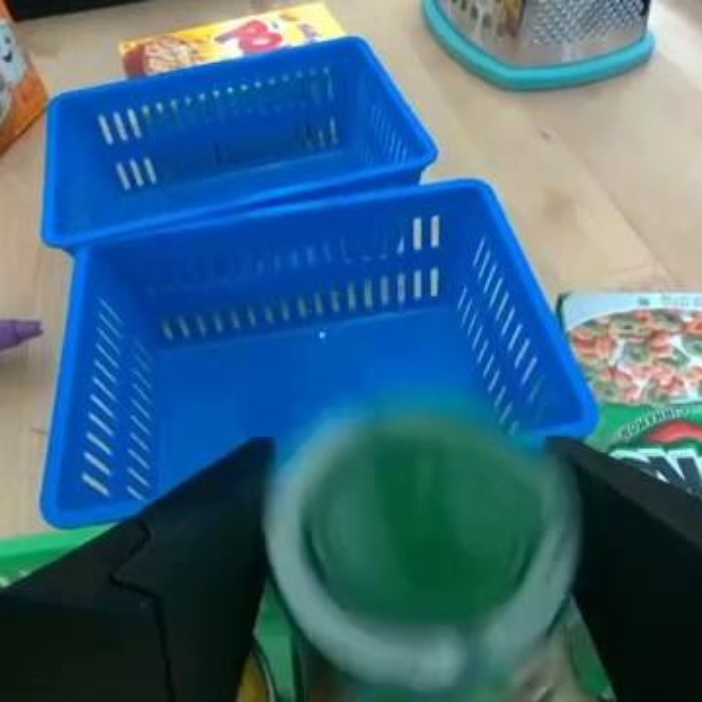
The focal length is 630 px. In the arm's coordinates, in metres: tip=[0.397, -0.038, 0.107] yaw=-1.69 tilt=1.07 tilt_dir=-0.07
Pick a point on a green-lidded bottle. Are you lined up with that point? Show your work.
Green-lidded bottle: pixel (424, 535)
Where the gripper would land if it went straight down: (412, 646)
Error right in the picture ≈ 0.001 m
Error up in the picture ≈ -0.020 m (as if seen from straight overhead; perspective puts the point's pixel above the landing spot)
Picture right, in the arm's axes = (cos(yaw), sin(yaw)) = (cos(-1.69), sin(-1.69)) = (-0.119, -0.993)
Picture up, in the arm's axes = (-sin(yaw), cos(yaw)) = (0.993, -0.119)
Move = error right × picture right + error up × picture up = 0.001 × (-0.119, -0.993) + (-0.020) × (0.993, -0.119) = (-0.020, 0.001) m
Goal = tip + move = (0.397, -0.038) + (-0.020, 0.001) = (0.377, -0.037) m
Length of the move = √((-0.020)² + 0.001²) = 0.02002 m
Lined up (within 0.02 m)? 0.02002 ≥ 0.02, so no
